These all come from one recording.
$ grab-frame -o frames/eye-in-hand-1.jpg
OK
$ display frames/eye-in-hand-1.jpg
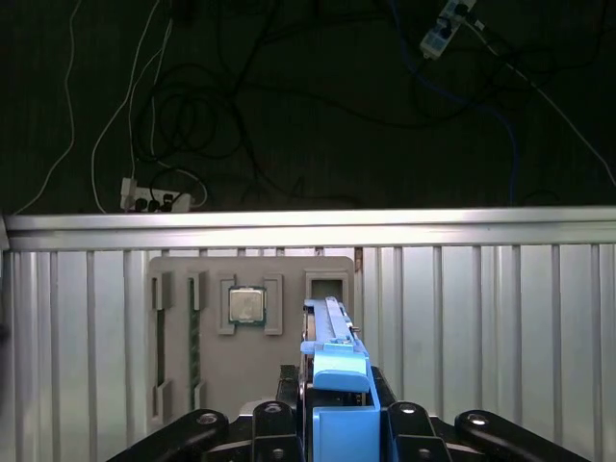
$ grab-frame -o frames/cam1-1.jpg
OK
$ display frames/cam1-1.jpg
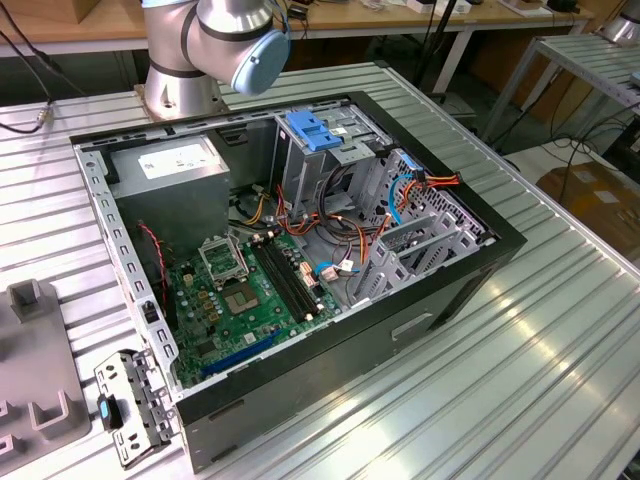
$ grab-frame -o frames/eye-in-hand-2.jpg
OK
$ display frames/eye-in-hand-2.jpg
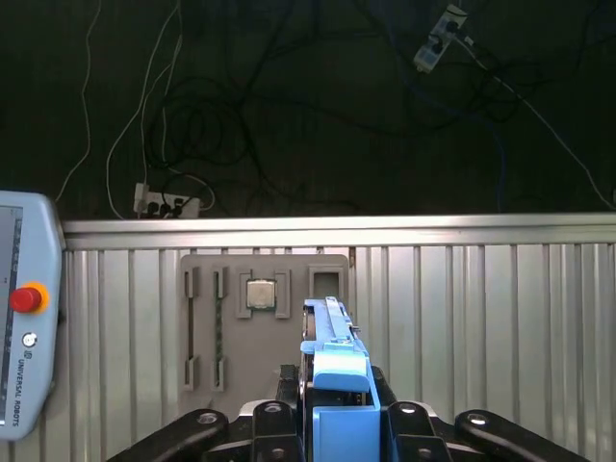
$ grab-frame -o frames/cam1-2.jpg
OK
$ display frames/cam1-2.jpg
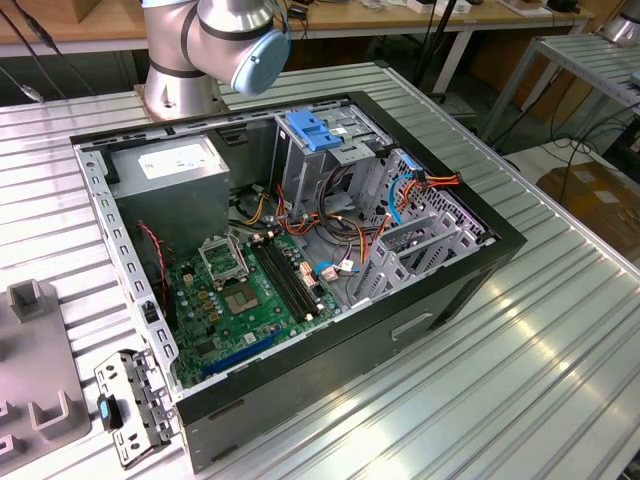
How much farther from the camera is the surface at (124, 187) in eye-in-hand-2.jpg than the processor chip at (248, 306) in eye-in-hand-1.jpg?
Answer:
96.1 cm
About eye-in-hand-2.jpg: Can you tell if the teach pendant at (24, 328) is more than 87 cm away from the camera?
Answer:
no
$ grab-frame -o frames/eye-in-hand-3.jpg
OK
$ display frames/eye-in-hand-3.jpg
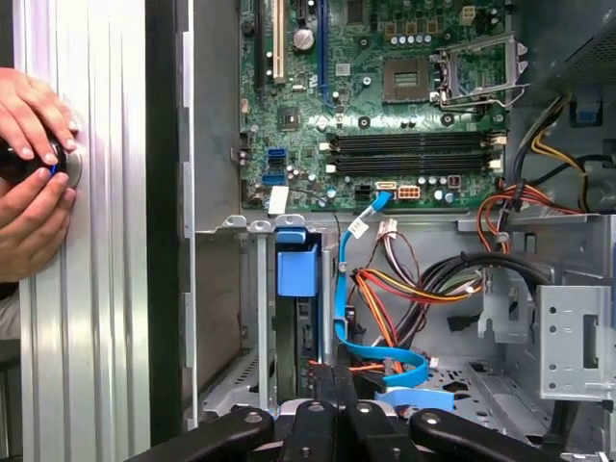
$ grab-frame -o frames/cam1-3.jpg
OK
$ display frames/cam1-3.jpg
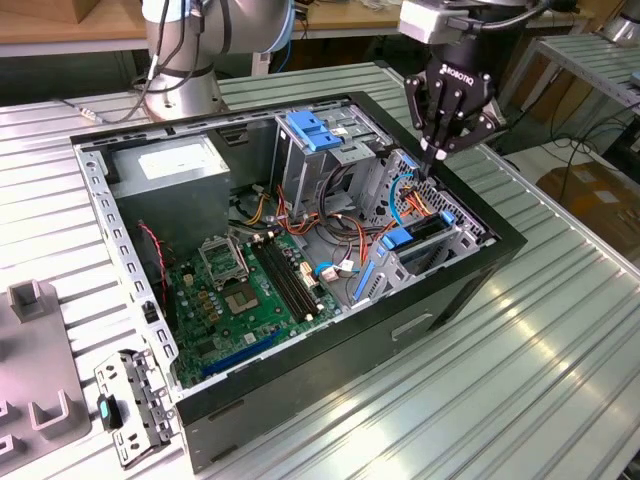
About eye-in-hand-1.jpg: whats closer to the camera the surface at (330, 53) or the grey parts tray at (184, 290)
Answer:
the grey parts tray at (184, 290)
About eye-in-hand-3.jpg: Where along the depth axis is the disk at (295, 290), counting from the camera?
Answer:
22.4 cm
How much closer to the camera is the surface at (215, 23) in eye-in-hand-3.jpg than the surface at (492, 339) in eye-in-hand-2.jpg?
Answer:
15.3 cm
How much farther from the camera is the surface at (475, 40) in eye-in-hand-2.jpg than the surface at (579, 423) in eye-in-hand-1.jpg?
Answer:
91.4 cm
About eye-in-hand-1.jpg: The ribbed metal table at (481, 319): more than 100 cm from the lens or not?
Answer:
no
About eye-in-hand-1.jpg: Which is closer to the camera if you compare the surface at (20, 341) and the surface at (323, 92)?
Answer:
the surface at (20, 341)
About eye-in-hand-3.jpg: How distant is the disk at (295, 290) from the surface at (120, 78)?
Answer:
33.8 cm
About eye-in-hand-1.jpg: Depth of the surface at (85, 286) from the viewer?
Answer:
39.5 cm
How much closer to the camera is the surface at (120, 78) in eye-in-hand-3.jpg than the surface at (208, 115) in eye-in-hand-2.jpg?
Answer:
91.1 cm
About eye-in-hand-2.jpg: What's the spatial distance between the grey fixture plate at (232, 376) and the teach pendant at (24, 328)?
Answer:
25.2 cm
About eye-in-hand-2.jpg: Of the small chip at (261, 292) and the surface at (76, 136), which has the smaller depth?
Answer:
the small chip at (261, 292)
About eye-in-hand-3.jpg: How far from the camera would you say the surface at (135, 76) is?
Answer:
40.7 cm
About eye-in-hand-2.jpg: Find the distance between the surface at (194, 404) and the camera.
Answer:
45.6 cm
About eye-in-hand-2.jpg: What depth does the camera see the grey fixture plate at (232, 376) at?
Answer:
46.7 cm
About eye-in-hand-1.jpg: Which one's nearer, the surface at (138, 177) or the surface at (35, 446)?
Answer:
the surface at (35, 446)
